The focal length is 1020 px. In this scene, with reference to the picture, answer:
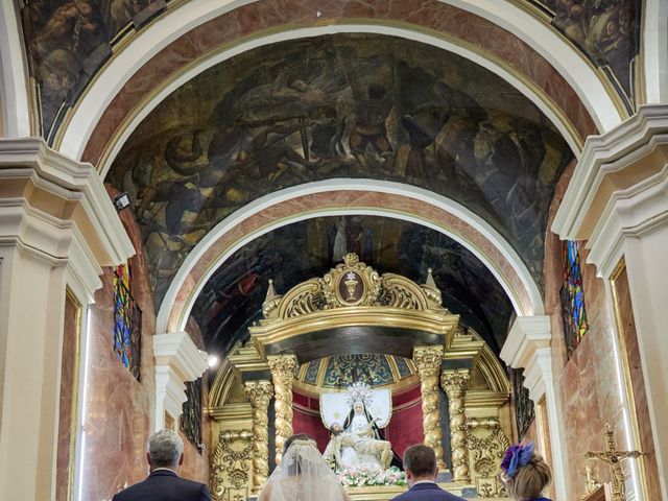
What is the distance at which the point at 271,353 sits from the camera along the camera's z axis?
16062 millimetres

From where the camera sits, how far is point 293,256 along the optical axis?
16.8 meters

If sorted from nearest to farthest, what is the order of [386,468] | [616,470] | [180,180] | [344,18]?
1. [616,470]
2. [344,18]
3. [180,180]
4. [386,468]

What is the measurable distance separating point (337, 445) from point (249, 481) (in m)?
1.74

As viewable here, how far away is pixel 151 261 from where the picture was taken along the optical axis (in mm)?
13617

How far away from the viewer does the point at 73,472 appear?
8.92 metres

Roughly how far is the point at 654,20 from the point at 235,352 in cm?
1036

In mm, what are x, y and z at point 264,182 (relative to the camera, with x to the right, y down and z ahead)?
(-953, -939, 14016)

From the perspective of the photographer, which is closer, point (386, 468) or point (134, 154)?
point (134, 154)

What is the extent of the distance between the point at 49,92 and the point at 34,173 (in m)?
1.14

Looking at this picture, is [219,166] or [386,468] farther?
[386,468]

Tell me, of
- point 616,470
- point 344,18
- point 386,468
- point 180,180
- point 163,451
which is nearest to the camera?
point 163,451

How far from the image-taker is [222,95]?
1186 cm

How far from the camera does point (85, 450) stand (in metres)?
10.3

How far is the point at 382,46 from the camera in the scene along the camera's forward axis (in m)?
11.4

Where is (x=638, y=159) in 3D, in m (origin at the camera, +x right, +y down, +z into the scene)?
(2.52, -0.76, 8.45)

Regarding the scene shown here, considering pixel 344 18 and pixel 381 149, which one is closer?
pixel 344 18

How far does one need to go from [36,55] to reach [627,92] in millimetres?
5275

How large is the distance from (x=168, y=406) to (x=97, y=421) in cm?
303

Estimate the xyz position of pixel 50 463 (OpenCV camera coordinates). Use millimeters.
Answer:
(-2231, 1680, 8031)

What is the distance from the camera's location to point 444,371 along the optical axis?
1625cm

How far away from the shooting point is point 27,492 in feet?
25.5

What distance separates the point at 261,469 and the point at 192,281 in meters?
3.36
